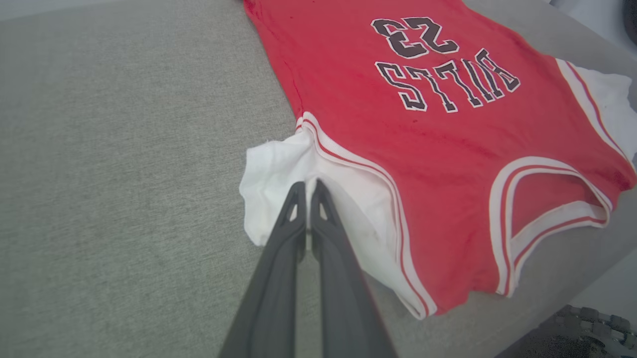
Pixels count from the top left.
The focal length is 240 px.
Please determine whether the spot at pixel (482,206) is closer to the camera than the spot at pixel (133,251). (yes/no)
No.
Depth to the spot at pixel (408,338), please.
Approximately 5.5 inches.
Estimate how far from the lens the spot at pixel (126,106) is.
Approximately 7.6 inches.
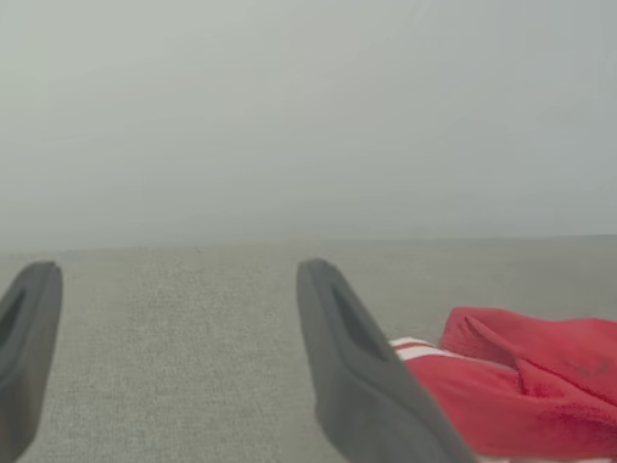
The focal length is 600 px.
Please determine whether the spot at pixel (3,385) is closer to the camera than the spot at pixel (388,213). (yes/no)
Yes.
Depth to the spot at pixel (520,123), please.
Approximately 29.5 inches.
Estimate how far from the lens the spot at pixel (170,411) is.
Approximately 11.8 inches.
